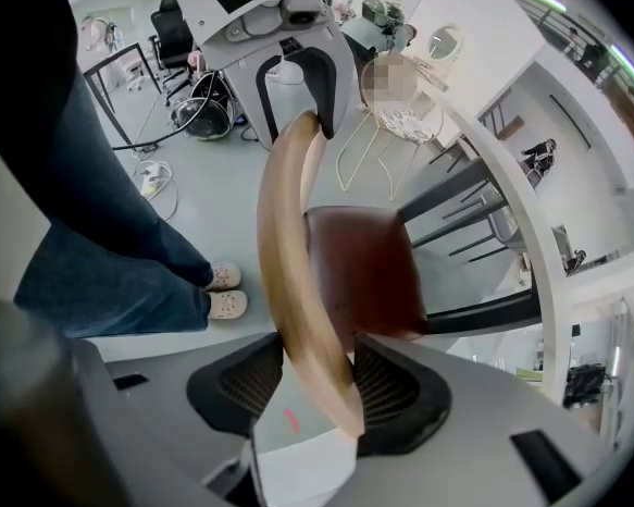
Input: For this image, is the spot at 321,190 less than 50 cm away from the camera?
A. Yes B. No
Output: B
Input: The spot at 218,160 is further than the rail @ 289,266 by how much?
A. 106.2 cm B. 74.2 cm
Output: B
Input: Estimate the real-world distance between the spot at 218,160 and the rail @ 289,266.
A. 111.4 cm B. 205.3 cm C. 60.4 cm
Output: A
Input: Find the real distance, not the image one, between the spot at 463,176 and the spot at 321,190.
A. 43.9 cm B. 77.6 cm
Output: B
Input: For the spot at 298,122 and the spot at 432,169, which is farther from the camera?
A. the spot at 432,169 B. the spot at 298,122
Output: A
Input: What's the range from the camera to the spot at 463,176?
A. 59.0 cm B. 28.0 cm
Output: B
